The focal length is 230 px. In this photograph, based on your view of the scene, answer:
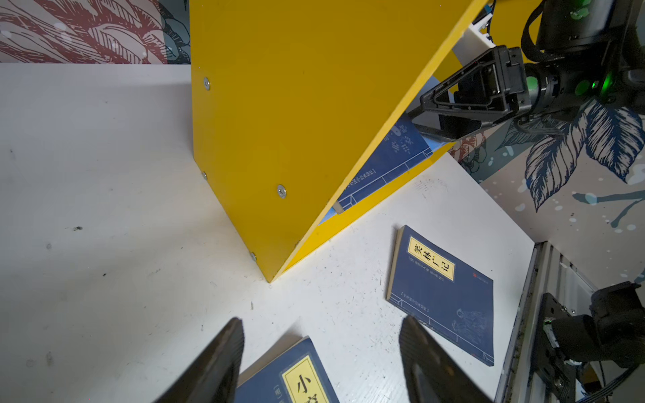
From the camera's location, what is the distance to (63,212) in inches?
9.22

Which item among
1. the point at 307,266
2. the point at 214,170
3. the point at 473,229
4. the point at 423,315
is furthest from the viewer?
the point at 473,229

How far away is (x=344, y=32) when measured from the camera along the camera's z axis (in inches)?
3.94

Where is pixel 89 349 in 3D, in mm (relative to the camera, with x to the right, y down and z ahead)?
(-196, 121, 192)

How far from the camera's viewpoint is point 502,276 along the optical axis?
1.543ft

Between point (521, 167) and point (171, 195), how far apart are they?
2.655ft

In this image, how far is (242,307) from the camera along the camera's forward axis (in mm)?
253

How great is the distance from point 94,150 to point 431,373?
1.278ft

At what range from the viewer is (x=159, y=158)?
1.007 feet

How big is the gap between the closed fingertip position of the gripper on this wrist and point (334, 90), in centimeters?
10.3

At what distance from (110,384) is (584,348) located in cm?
63.3

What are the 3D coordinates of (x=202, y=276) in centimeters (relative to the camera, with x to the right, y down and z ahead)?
(-13.3, 8.3, 25.3)

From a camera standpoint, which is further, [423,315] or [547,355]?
[547,355]

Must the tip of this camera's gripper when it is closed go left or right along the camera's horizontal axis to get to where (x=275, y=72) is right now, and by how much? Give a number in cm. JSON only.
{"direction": "left", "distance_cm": 2.8}

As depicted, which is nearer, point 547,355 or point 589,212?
point 547,355

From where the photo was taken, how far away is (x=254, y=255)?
27.7 cm

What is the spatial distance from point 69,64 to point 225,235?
33.6cm

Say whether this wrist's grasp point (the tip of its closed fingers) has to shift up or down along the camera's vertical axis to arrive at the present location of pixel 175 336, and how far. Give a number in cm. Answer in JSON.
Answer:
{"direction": "down", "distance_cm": 7.5}

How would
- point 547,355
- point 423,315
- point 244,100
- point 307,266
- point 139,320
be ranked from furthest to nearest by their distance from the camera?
point 547,355
point 423,315
point 307,266
point 139,320
point 244,100

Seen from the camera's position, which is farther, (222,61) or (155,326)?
(155,326)

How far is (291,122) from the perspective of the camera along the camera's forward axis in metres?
0.146

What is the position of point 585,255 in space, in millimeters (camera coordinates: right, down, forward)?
(680, 143, 583)

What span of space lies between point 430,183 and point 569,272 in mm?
428

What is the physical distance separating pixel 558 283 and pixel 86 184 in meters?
0.893

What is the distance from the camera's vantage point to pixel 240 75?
0.170 m

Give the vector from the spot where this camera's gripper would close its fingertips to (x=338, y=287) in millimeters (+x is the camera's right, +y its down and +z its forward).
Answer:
(25, 66, 218)

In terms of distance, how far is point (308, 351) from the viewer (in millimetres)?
235
